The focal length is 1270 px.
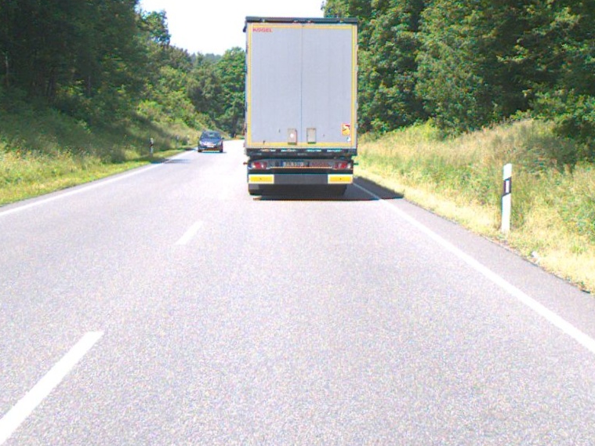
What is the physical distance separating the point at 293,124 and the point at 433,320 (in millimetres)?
17221

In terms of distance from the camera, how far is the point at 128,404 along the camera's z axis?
7.26 meters

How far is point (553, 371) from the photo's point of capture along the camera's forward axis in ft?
27.3

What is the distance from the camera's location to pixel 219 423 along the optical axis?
6.82 m

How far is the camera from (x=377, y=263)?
15030mm

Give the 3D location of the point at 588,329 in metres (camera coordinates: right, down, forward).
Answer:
(2.31, 0.81, 10.09)

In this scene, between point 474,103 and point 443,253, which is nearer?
point 443,253

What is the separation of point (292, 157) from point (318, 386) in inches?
924

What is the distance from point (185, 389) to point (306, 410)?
910 mm

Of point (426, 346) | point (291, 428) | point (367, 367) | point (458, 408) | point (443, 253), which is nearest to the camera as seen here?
point (291, 428)

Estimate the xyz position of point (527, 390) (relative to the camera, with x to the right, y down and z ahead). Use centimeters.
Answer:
(139, 96, 770)

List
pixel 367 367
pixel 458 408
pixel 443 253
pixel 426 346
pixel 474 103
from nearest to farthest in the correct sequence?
1. pixel 458 408
2. pixel 367 367
3. pixel 426 346
4. pixel 443 253
5. pixel 474 103

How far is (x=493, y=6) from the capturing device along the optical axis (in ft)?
161

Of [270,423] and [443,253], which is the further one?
[443,253]

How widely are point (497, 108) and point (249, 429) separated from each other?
46.2 m

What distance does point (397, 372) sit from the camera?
324 inches

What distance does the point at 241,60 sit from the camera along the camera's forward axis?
90.4ft

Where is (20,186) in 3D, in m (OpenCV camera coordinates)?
(-7.11, -0.90, 32.69)

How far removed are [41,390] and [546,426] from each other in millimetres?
2989

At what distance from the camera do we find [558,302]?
38.2 ft

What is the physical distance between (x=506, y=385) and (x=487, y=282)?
5.40m

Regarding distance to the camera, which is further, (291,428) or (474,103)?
(474,103)

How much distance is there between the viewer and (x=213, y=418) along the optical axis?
699cm
